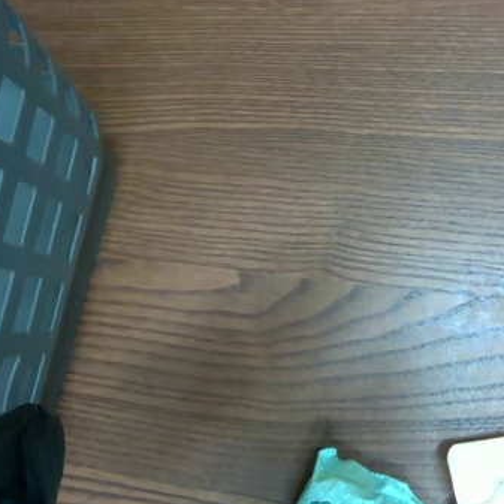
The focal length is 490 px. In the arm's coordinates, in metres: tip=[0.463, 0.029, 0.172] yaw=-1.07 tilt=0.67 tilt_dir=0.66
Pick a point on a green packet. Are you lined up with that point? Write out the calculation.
Green packet: pixel (355, 498)
Going straight down, the gripper lands at: (327, 386)
Offset right in the image ~ 0.014 m
Offset up in the image ~ -0.051 m
Image right, in the arm's axes = (cos(yaw), sin(yaw)) = (cos(-1.07), sin(-1.07)) = (0.480, -0.877)
Image up, in the arm's axes = (-sin(yaw), cos(yaw)) = (0.877, 0.480)
Move = offset right * image right + offset up * image up = 0.014 * (0.480, -0.877) + (-0.051) * (0.877, 0.480) = (-0.038, -0.037) m
New position = tip + move = (0.463, 0.029) + (-0.038, -0.037) = (0.425, -0.008) m
Distance to move = sqrt((-0.038)**2 + (-0.037)**2) = 0.053 m
Lined up (within 0.02 m)? 0.053 >= 0.02, so no
